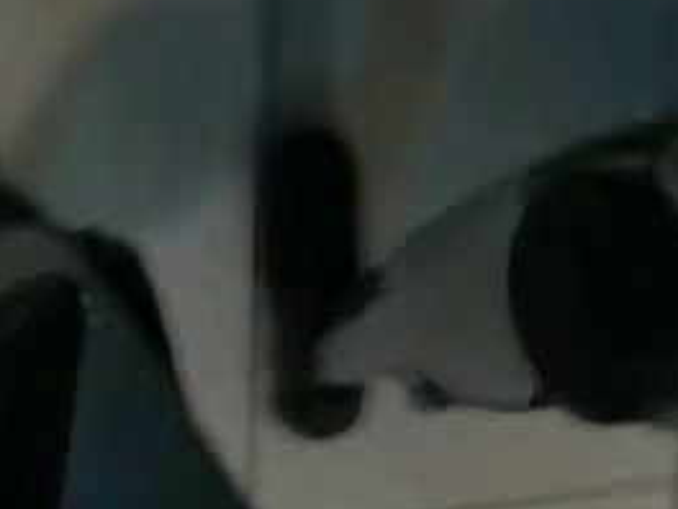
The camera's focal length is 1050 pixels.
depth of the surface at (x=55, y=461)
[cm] 10.6
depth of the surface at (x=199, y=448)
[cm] 17.3
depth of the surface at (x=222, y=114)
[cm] 62.5
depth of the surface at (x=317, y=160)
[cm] 64.5
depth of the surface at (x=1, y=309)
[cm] 10.0
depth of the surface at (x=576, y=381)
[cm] 34.3
